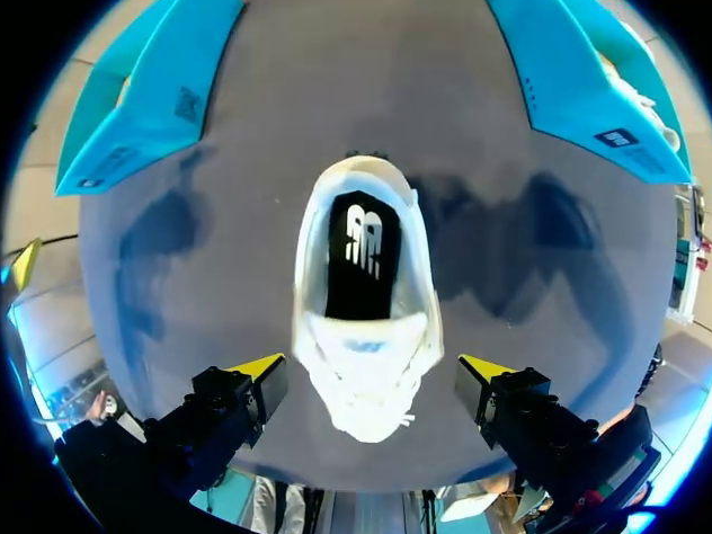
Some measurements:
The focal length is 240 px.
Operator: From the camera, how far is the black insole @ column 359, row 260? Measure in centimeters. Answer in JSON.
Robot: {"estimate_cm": 19.6}
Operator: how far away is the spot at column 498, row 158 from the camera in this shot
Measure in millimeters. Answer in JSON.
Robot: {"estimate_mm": 204}
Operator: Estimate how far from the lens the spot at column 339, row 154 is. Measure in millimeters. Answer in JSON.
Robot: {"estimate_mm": 220}
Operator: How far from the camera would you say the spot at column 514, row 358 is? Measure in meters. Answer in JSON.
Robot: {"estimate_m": 0.244}
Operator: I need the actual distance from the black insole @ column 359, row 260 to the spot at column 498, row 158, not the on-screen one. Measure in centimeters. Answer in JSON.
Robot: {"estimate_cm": 18.8}
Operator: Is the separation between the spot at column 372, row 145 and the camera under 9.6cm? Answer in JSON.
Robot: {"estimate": false}
